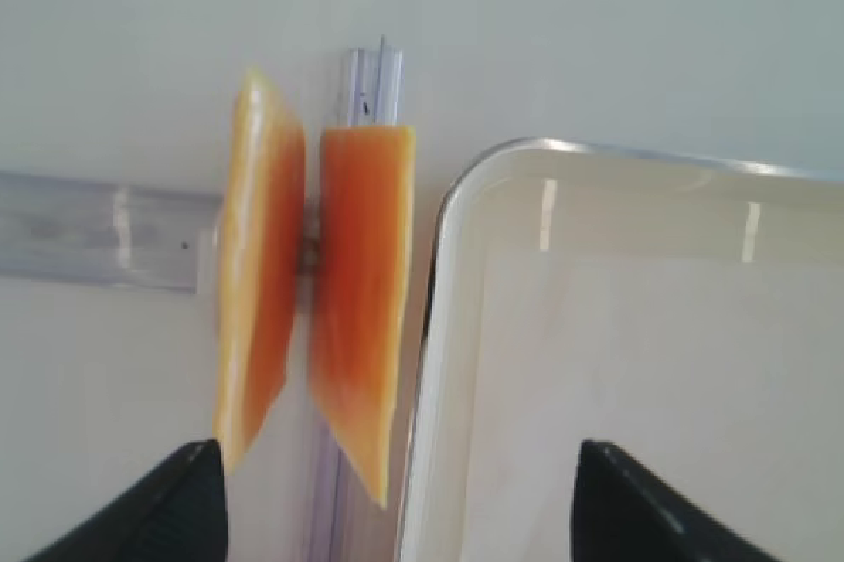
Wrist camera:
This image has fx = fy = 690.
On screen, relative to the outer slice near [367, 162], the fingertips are lower.
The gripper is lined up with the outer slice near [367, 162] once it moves 0.007 metres left and 0.042 metres up.
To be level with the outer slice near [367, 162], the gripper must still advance 0.066 metres.
